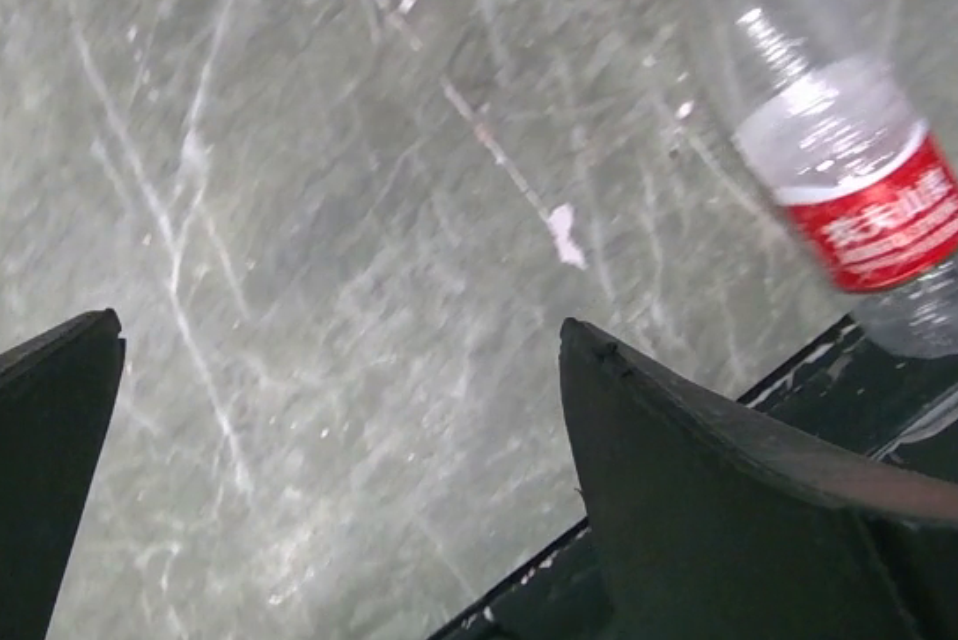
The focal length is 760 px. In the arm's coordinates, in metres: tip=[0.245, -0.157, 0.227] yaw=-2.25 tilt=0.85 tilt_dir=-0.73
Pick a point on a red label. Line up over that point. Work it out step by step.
Red label: pixel (897, 224)
Spot straight below the gripper: (333, 260)
Error right in the picture ≈ 0.236 m
Error up in the picture ≈ 0.021 m
Picture right, in the arm's axes = (cos(yaw), sin(yaw)) = (cos(-2.25), sin(-2.25)) = (-0.628, -0.778)
Picture up, in the arm's axes = (-sin(yaw), cos(yaw)) = (0.778, -0.628)
Move = error right × picture right + error up × picture up = 0.236 × (-0.628, -0.778) + 0.021 × (0.778, -0.628) = (-0.132, -0.197) m
Target = tip + move = (0.245, -0.157) + (-0.132, -0.197) = (0.113, -0.354) m
Length of the move = √((-0.132)² + (-0.197)²) = 0.237 m
Lined up before the move (within 0.02 m)? 0.237 ≥ 0.02, so no
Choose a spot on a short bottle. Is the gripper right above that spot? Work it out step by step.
Short bottle: pixel (835, 141)
Spot straight below the gripper: (333, 260)
Error right in the picture ≈ 0.216 m
Error up in the picture ≈ 0.056 m
Picture right, in the arm's axes = (cos(yaw), sin(yaw)) = (cos(-2.25), sin(-2.25)) = (-0.628, -0.778)
Picture up, in the arm's axes = (-sin(yaw), cos(yaw)) = (0.778, -0.628)
Move = error right × picture right + error up × picture up = 0.216 × (-0.628, -0.778) + 0.056 × (0.778, -0.628) = (-0.092, -0.203) m
Target = tip + move = (0.245, -0.157) + (-0.092, -0.203) = (0.153, -0.360) m
Length of the move = √((-0.092)² + (-0.203)²) = 0.223 m
Lined up (within 0.02 m)? 0.223 ≥ 0.02, so no
